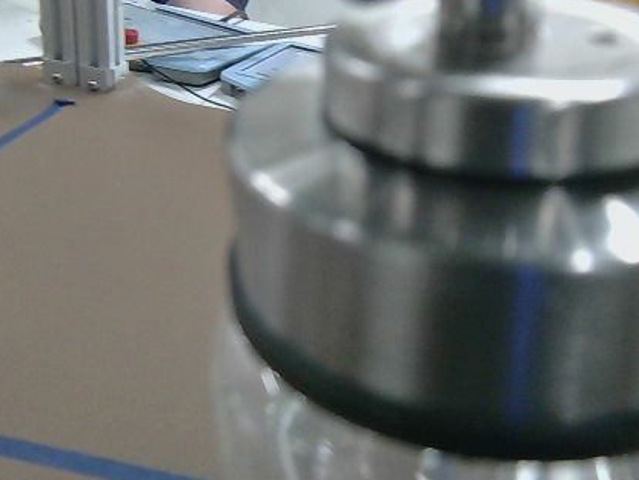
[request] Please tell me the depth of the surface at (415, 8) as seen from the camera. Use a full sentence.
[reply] The surface at (415, 8) lies at roughly 36.5 cm from the camera.
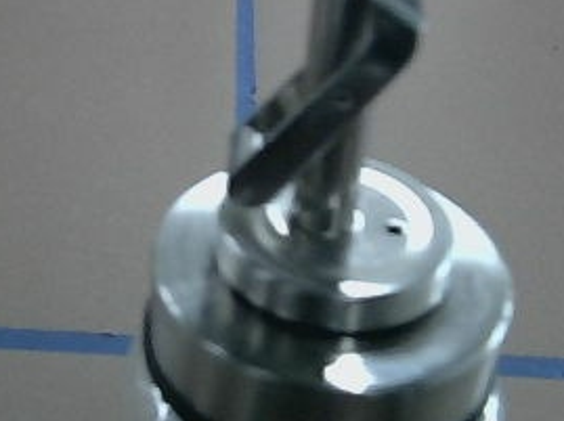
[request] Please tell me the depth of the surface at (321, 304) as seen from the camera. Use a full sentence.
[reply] The surface at (321, 304) lies at roughly 12.2 cm from the camera.
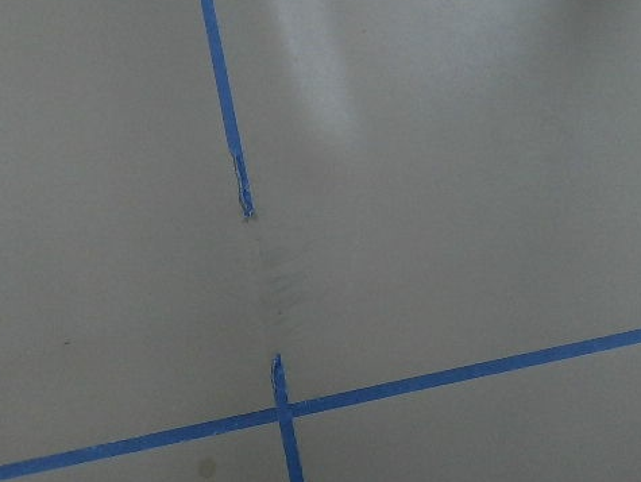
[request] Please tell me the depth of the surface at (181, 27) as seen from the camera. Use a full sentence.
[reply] The surface at (181, 27) lies at roughly 52.6 cm from the camera.
